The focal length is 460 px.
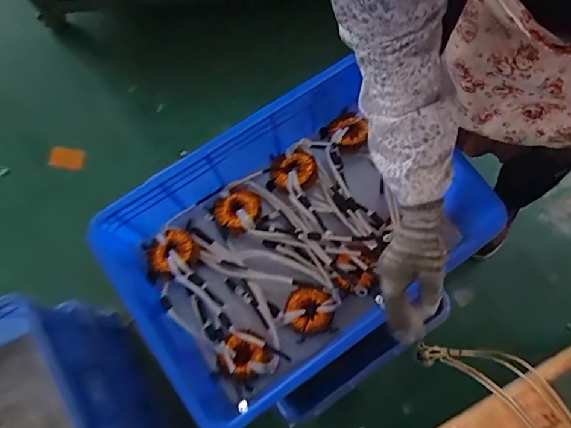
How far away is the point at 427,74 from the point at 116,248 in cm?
63.6

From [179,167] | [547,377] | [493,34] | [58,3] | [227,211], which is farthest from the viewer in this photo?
[58,3]

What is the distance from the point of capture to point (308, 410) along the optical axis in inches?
34.79

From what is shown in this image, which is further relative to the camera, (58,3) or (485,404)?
(58,3)

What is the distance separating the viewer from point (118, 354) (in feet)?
3.389

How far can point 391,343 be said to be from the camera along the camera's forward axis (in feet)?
2.966

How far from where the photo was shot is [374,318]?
72.2 centimetres

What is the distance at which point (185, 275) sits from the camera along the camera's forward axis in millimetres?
888

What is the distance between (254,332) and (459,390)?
55.7 centimetres

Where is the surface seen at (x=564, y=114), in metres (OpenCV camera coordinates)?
(0.409, -0.145, 0.639)

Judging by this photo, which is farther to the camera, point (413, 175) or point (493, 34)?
point (493, 34)

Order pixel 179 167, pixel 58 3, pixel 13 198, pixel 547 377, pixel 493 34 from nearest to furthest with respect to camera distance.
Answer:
pixel 547 377 → pixel 493 34 → pixel 179 167 → pixel 58 3 → pixel 13 198

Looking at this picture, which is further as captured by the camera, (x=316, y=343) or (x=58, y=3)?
(x=58, y=3)

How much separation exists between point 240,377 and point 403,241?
0.520 meters

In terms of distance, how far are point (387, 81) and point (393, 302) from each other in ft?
0.754

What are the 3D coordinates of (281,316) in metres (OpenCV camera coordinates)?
(-0.007, 0.194, 0.868)

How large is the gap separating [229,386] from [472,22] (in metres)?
0.725

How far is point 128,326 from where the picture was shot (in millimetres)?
1160

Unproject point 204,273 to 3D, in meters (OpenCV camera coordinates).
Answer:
(-0.158, 0.118, 0.913)

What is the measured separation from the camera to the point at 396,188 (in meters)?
0.476

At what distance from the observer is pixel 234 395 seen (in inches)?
33.82

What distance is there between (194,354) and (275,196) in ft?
1.104

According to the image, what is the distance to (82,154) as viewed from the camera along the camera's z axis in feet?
4.378
